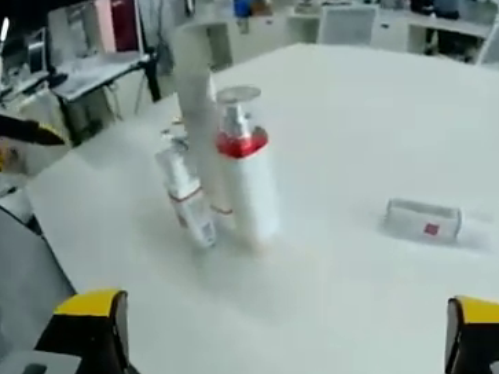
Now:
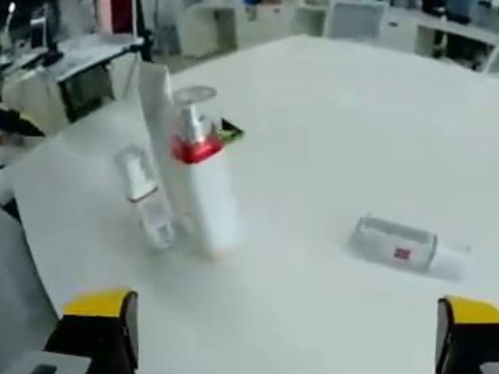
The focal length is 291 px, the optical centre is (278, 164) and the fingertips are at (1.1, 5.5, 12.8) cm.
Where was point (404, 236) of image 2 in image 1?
[432, 213]
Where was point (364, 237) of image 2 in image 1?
[396, 217]
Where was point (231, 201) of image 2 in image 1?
[273, 194]
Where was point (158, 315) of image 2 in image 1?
[205, 309]
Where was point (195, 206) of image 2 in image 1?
[241, 201]
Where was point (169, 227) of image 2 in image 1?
[212, 225]
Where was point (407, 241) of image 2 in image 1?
[435, 217]
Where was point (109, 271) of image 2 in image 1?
[151, 272]
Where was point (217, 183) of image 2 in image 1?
[261, 178]
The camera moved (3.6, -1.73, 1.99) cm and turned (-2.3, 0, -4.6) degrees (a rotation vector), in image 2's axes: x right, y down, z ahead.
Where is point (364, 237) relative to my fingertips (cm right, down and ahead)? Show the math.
Match in image 1: (396, 217)
Lens distortion: too large to triangulate
Depth: about 27.3 cm
Right of the camera: about 8.6 cm
Down from the camera: about 7.2 cm
Offset = (right, down, depth) - fingertips = (8.6, 7.2, 27.3) - (1.1, 5.5, 12.8) = (7.5, 1.7, 14.5) cm
Between the fingers? no
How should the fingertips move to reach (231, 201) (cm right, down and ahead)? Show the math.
Match in image 1: (273, 194)
Lens distortion: small
Corrected for the turn = (273, 194) rotated by (2.3, 0, 4.6) degrees = (271, 182)
Disparity in x = 271 - 231 = 40 px
Pixels from centre = 271 - 278 = -7 px
Depth = (focal length * move right - pixels from centre * move ahead) / disparity = (291 * 3.6 - (-7) * 1.99) / 40 = (1047.6 - (-13.93)) / 40 = 1061.53 / 40 = 26.5 cm
Right of the camera = (x - centre x) * depth / focal length = (231 - 278) * 26.5 / 291 = -4.3 cm
Down from the camera = (y - centre y) * depth / focal length = (201 - 164) * 26.5 / 291 = 3.4 cm
Offset = (right, down, depth) - fingertips = (-4.3, 3.4, 26.5) - (1.1, 5.5, 12.8) = (-5.4, -2.1, 13.7) cm
Between the fingers? no
